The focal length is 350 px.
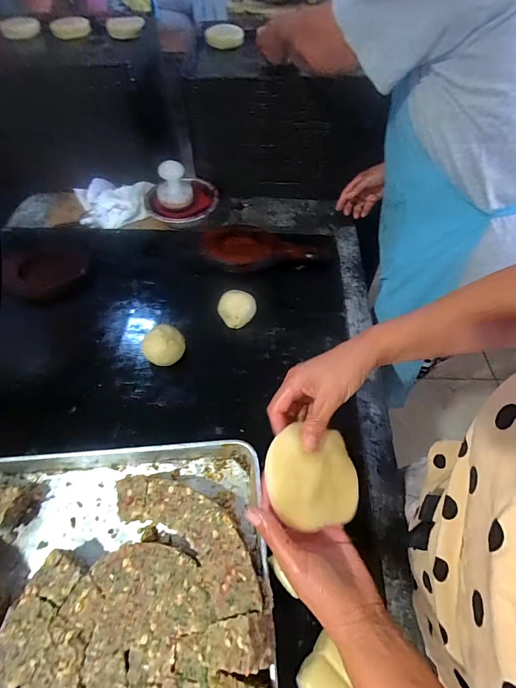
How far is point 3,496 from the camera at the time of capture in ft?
1.586

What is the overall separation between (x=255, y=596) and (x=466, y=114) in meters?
0.692

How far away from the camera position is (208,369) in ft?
2.154

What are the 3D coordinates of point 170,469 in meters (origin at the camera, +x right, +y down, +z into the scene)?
(-0.138, 0.196, 0.550)

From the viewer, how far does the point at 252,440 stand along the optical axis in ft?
1.913

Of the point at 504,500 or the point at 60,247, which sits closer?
the point at 504,500

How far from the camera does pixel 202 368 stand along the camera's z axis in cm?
65.7

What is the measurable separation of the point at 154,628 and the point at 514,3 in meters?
0.835

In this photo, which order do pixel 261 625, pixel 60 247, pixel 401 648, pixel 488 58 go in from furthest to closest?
pixel 60 247 → pixel 488 58 → pixel 261 625 → pixel 401 648

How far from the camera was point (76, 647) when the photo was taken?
39.4cm

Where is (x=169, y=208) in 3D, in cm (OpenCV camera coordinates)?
(-21.5, -33.0, 84.9)

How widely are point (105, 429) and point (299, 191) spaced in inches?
33.02

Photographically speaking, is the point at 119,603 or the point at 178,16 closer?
the point at 119,603

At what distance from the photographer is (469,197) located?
561 millimetres

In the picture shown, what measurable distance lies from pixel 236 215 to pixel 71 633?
87.9 centimetres

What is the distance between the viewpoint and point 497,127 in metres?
0.501

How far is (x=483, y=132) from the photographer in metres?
0.510

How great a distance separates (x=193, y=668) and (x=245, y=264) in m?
0.669

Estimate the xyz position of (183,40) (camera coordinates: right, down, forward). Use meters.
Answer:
(-0.463, -1.887, 2.169)

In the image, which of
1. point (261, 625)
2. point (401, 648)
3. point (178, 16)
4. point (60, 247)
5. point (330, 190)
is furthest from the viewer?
point (178, 16)

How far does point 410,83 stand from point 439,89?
0.195 ft

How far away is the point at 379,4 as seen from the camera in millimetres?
481

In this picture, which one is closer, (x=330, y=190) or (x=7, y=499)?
(x=7, y=499)
